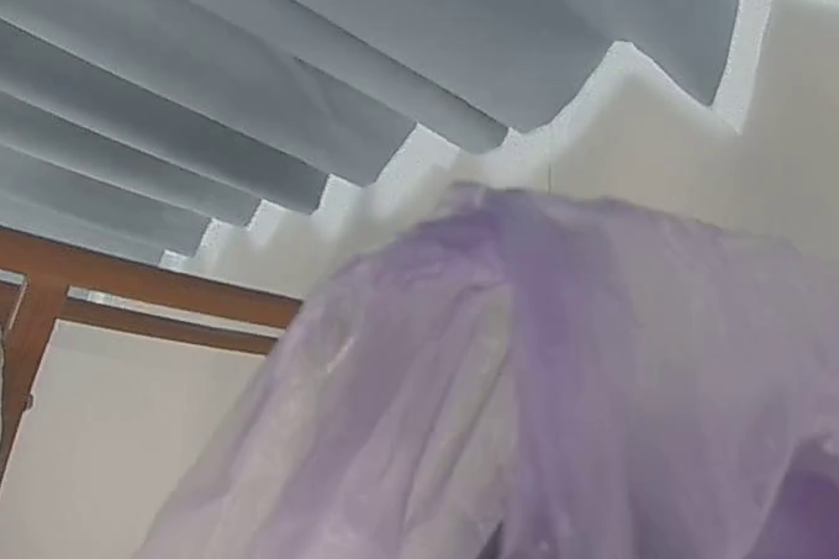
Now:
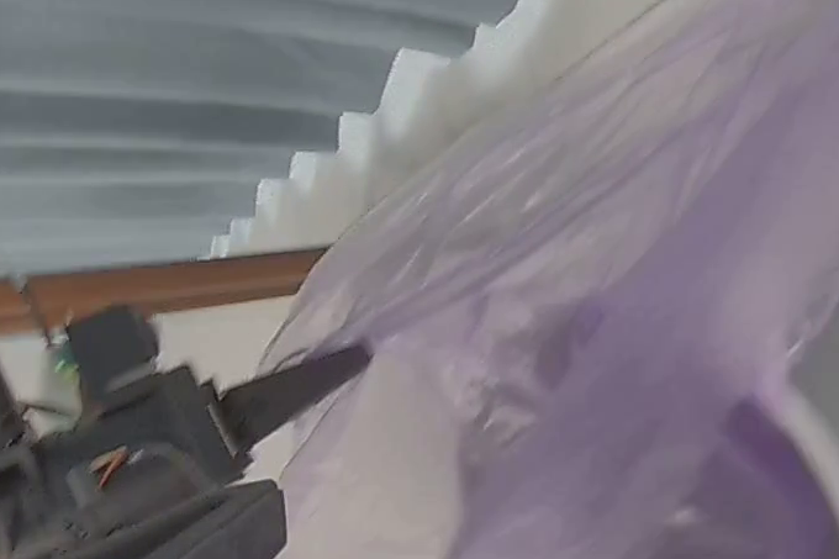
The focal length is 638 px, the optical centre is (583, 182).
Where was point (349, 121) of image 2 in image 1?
[337, 186]
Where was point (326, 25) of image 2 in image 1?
[373, 81]
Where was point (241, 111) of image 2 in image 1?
[236, 141]
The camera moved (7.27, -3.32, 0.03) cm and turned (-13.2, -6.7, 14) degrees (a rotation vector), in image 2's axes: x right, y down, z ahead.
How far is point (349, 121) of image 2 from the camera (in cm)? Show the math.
In image 1: (337, 186)
Lens distortion: too large to triangulate
Estimated depth ≈ 85.9 cm
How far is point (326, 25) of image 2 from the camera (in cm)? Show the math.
In image 1: (373, 81)
Lens distortion: too large to triangulate
Estimated depth ≈ 52.5 cm
